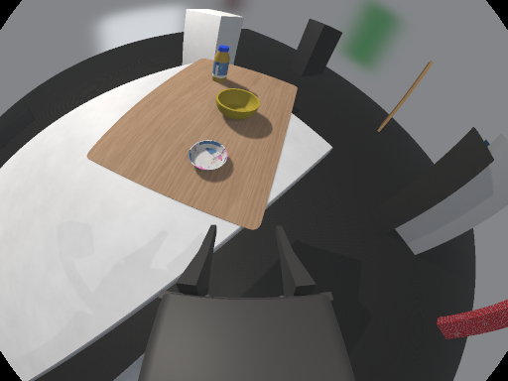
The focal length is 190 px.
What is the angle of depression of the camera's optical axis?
57 deg
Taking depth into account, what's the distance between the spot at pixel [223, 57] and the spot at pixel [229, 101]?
15.1 cm
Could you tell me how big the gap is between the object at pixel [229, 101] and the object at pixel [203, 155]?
7.8 cm
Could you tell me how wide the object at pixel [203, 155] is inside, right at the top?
6.8 cm
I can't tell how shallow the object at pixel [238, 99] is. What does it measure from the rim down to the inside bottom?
3.5 cm
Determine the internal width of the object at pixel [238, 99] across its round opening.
9.2 cm
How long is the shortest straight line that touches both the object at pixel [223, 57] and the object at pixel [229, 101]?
11.2 cm
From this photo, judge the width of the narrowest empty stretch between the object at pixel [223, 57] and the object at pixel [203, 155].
27.4 cm
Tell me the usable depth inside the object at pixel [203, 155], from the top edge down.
1.3 cm
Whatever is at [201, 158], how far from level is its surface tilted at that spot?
0 deg
